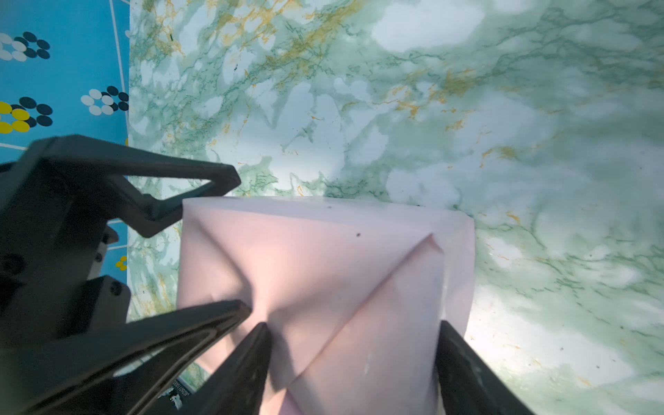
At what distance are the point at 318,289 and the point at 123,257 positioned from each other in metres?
0.67

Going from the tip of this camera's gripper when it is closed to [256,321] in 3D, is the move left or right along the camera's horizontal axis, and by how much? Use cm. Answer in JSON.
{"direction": "left", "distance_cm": 3.8}

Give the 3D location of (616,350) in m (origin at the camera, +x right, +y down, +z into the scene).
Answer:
(0.157, 0.084, 0.137)

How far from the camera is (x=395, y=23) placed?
0.633 ft

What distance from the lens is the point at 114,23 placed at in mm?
468

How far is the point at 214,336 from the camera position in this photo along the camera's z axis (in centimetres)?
9.7

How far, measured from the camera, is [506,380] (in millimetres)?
164

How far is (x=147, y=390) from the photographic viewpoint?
9.4 cm

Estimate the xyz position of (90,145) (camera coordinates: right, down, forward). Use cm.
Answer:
(-12.8, -2.6, 11.3)

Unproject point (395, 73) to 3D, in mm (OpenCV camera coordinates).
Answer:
(37, -100, 194)

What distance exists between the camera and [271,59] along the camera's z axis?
10.25 inches

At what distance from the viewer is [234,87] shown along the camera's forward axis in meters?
0.29

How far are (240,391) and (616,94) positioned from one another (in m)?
0.23

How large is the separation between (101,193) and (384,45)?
213mm

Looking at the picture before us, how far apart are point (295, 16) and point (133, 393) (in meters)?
0.30

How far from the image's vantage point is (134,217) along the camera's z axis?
0.425ft

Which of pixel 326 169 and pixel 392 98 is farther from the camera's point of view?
pixel 326 169

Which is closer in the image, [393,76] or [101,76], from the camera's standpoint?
[393,76]

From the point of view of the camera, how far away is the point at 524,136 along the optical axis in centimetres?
15.4

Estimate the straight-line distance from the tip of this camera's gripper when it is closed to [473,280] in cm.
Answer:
11.3

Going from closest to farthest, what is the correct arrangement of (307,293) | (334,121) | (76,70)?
(307,293)
(334,121)
(76,70)

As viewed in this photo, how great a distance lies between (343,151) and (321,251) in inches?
6.06

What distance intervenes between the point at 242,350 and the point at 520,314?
0.17 metres

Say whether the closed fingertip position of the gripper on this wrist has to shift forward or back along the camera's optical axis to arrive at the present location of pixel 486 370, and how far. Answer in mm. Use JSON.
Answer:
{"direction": "back", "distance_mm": 30}

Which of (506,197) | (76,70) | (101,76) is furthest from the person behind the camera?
(101,76)

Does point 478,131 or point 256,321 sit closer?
point 256,321

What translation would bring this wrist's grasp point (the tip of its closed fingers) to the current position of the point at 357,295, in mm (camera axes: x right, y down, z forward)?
(3, -23, -23)
